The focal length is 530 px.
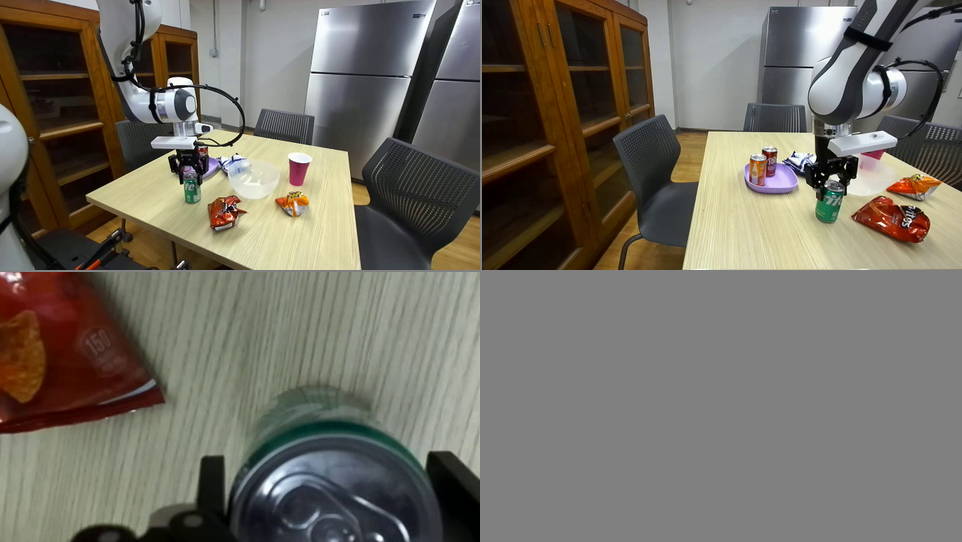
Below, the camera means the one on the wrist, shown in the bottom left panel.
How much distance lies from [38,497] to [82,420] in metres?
0.060

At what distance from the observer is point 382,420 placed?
0.780 feet

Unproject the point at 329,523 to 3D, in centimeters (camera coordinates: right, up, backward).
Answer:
(2.4, -3.1, -14.0)

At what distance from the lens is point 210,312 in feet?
0.773

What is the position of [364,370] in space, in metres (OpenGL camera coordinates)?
(0.055, 0.016, -0.235)

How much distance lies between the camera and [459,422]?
0.235 meters

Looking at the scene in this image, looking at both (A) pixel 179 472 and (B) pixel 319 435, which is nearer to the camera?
(B) pixel 319 435

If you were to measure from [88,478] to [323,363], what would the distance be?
4.85 inches

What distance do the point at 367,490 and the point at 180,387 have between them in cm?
12.3

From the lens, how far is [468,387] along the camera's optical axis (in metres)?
0.233

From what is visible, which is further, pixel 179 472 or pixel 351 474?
pixel 179 472

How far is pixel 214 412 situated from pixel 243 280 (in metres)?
0.060

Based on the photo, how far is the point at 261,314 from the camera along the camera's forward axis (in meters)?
0.234

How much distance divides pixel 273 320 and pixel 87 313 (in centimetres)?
7.9

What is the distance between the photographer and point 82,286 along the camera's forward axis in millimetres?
221

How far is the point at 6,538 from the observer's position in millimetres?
261

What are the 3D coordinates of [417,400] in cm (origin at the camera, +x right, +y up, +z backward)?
(7.8, 0.3, -23.5)

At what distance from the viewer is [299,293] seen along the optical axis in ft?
0.760

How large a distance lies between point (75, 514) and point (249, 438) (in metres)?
0.094

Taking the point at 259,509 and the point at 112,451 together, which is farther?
the point at 112,451

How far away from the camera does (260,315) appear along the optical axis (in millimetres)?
234
